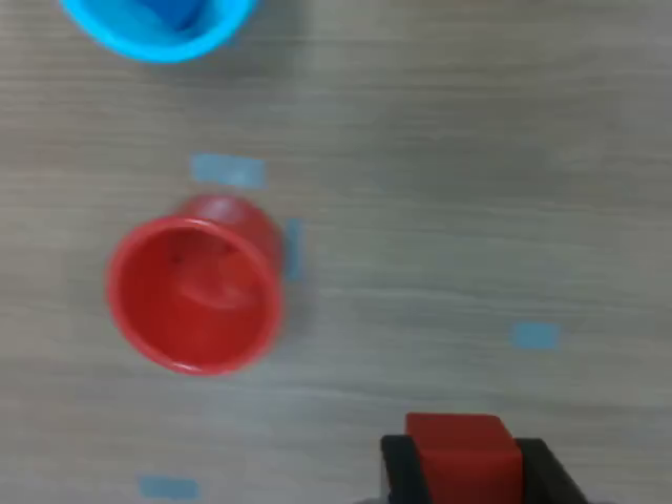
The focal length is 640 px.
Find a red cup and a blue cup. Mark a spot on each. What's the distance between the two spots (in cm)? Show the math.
Red cup: at (194, 278), depth ≈ 42.0 cm
Blue cup: at (122, 25), depth ≈ 31.9 cm
Gap across the image ≈ 12.9 cm
Depth gap = 42.0 - 31.9 = 10.1 cm
Distance = √(gap across the image² + depth gap²) = √(12.9² + 10.1²) = 16.4 cm
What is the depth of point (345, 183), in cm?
39.4
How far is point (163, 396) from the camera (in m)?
0.46
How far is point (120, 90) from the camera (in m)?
0.38
